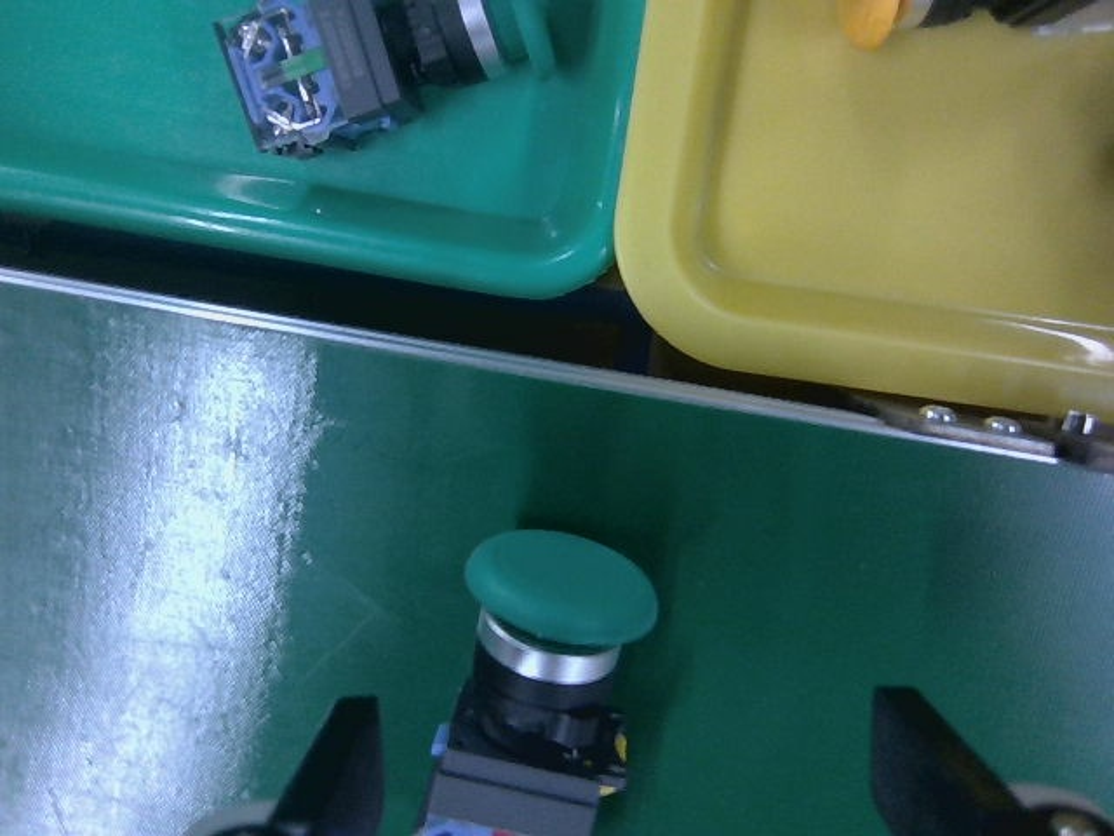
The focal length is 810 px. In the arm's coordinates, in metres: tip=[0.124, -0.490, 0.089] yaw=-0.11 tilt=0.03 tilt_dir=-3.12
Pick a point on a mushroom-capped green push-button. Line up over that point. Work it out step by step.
Mushroom-capped green push-button: at (563, 587)
Where the gripper would land: (618, 697)
Gap right in the image ≈ -0.011 m
Gap up in the image ≈ 0.023 m
Image right, in the arm's axes = (cos(yaw), sin(yaw)) = (cos(-0.11), sin(-0.11)) = (0.994, -0.110)
Image up, in the arm's axes = (-sin(yaw), cos(yaw)) = (0.110, 0.994)
Move = gap right × image right + gap up × image up = -0.011 × (0.994, -0.110) + 0.023 × (0.110, 0.994) = (-0.008, 0.024) m
Target = tip + move = (0.124, -0.490) + (-0.008, 0.024) = (0.116, -0.466) m
Distance to move = √((-0.008)² + 0.024²) = 0.025 m
Lined up before moving (within 0.02 m)? 0.025 ≥ 0.02, so no
